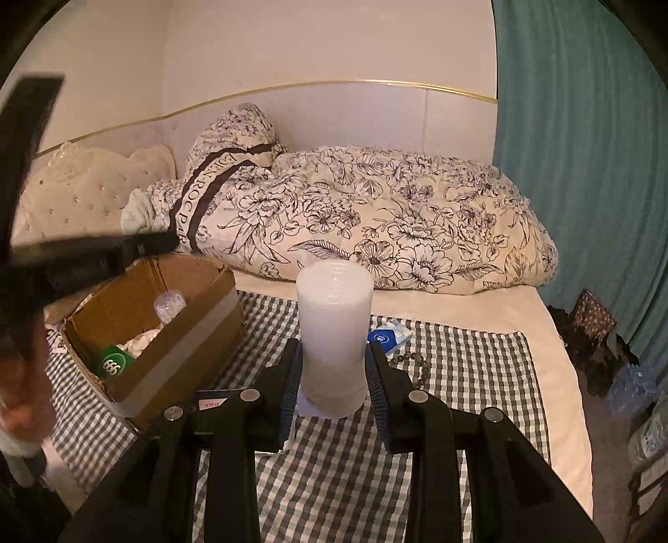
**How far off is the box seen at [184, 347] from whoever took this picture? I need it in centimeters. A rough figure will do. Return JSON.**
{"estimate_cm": 29}

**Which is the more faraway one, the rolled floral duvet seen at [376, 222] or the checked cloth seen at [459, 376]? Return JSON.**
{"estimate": "rolled floral duvet"}

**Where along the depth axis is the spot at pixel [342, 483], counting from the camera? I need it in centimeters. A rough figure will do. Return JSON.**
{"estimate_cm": 24}

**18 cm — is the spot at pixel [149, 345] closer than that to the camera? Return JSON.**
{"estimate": false}

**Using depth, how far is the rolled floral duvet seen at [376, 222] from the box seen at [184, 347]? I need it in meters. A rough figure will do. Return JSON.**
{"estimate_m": 0.46}

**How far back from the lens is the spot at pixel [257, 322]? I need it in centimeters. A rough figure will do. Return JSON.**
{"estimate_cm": 49}

